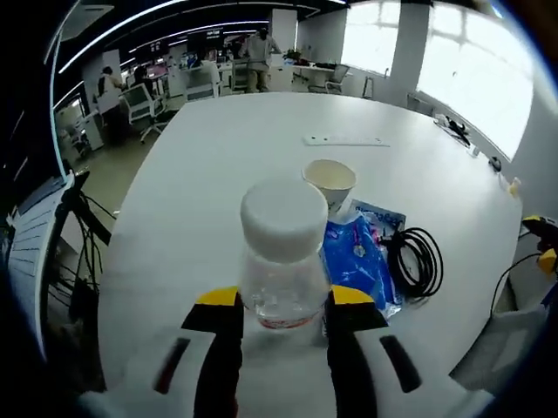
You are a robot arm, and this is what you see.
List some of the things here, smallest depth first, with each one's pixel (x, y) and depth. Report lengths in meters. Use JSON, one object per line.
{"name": "coiled black cable", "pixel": [428, 279], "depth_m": 0.200}
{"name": "blue plastic packet", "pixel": [353, 254], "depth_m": 0.211}
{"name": "paper cup", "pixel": [335, 179], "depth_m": 0.241}
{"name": "white power strip", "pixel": [332, 139], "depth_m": 0.476}
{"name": "office chair", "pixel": [414, 104], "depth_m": 1.536}
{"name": "office chair", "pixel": [204, 81], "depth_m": 1.807}
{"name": "office chair", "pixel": [239, 82], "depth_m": 2.294}
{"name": "office chair", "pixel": [333, 85], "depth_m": 2.540}

